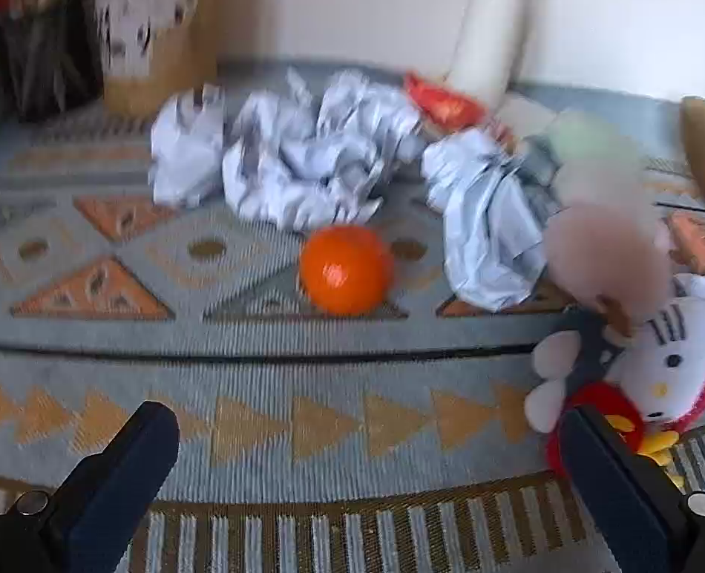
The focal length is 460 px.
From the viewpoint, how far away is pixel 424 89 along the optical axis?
0.232 metres

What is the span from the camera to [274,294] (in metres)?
0.199

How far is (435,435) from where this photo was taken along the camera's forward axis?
0.521 ft

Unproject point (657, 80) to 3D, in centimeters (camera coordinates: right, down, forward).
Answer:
(34.3, -23.1, 39.2)

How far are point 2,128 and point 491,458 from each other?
43.3 cm

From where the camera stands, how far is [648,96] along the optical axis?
40.7 centimetres

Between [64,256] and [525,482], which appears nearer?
[525,482]

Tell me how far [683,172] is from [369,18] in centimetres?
34.6

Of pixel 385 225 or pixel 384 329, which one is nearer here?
pixel 384 329

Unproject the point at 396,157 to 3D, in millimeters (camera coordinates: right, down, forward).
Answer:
(24, -72, 246)

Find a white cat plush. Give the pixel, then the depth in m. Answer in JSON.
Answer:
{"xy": [663, 354], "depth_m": 0.142}

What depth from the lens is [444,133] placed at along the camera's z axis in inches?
9.06

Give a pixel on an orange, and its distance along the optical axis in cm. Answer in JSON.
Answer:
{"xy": [346, 269], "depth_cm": 18.1}

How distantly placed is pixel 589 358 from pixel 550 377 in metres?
0.017

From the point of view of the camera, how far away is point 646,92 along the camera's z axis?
0.404 metres

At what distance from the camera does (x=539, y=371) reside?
0.158 meters

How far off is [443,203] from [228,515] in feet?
0.564

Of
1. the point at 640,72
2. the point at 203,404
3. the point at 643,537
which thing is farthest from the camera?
the point at 640,72

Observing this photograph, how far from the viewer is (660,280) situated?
137mm
